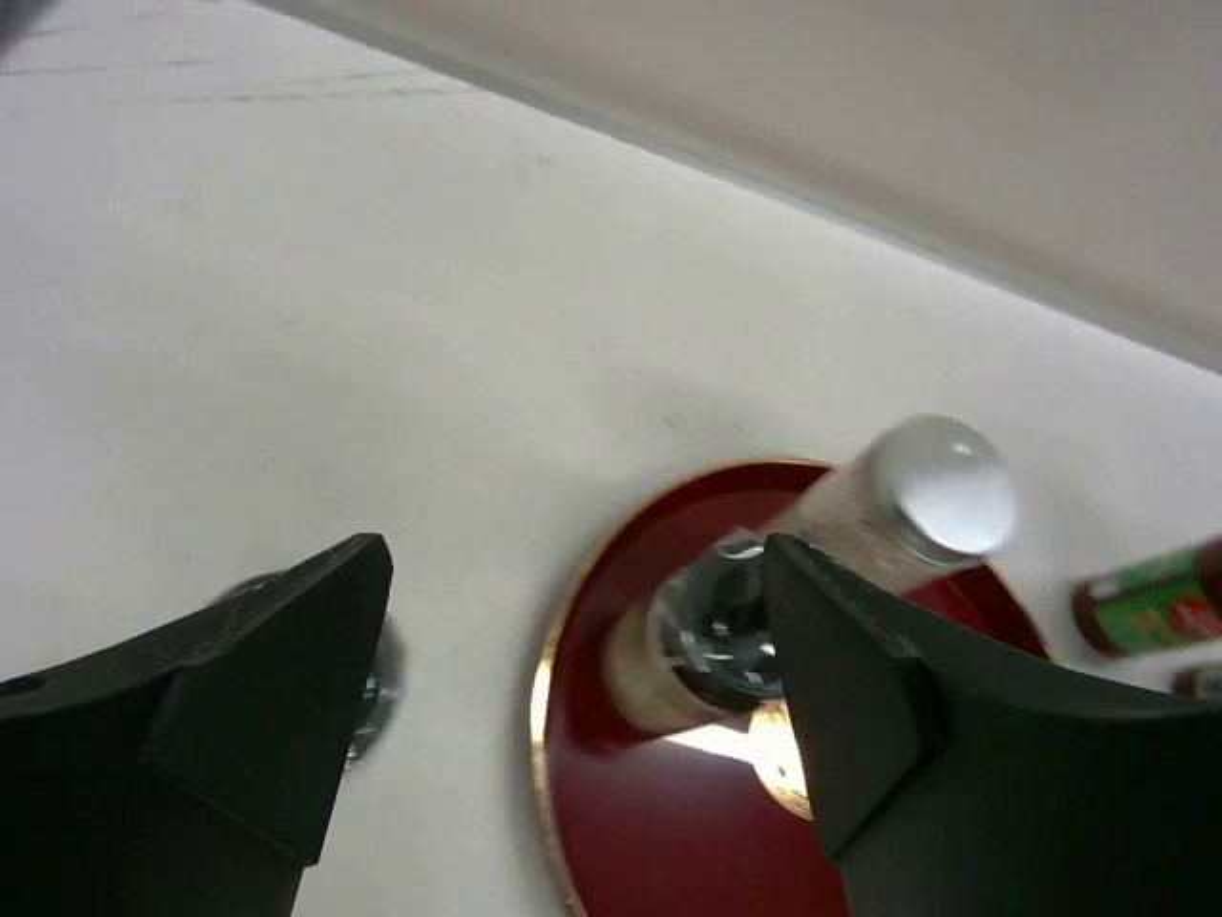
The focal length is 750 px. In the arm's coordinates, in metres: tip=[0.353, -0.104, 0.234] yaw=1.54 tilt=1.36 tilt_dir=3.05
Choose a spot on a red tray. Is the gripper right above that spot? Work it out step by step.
Red tray: at (669, 826)
Spot straight below the gripper: (442, 715)
Gap right in the image ≈ 0.107 m
Gap up in the image ≈ -0.046 m
Image right, in the arm's axes = (cos(yaw), sin(yaw)) = (cos(1.54), sin(1.54)) = (0.031, 1.000)
Image up, in the arm's axes = (-sin(yaw), cos(yaw)) = (-1.000, 0.031)
Move = gap right × image right + gap up × image up = 0.107 × (0.031, 1.000) + (-0.046) × (-1.000, 0.031) = (0.049, 0.106) m
Target = tip + move = (0.353, -0.104) + (0.049, 0.106) = (0.402, 0.002) m
Length of the move = √(0.049² + 0.106²) = 0.117 m
Lined up (within 0.02 m)? 0.117 ≥ 0.02, so no
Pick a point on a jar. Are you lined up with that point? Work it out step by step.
Jar: at (1159, 602)
Spot straight below the gripper: (442, 715)
Gap right in the image ≈ 0.381 m
Gap up in the image ≈ 0.067 m
Image right, in the arm's axes = (cos(yaw), sin(yaw)) = (cos(1.54), sin(1.54)) = (0.031, 1.000)
Image up, in the arm's axes = (-sin(yaw), cos(yaw)) = (-1.000, 0.031)
Move = gap right × image right + gap up × image up = 0.381 × (0.031, 1.000) + 0.067 × (-1.000, 0.031) = (-0.055, 0.383) m
Target = tip + move = (0.353, -0.104) + (-0.055, 0.383) = (0.298, 0.279) m
Length of the move = √((-0.055)² + 0.383²) = 0.387 m
Lined up (within 0.02 m)? 0.387 ≥ 0.02, so no
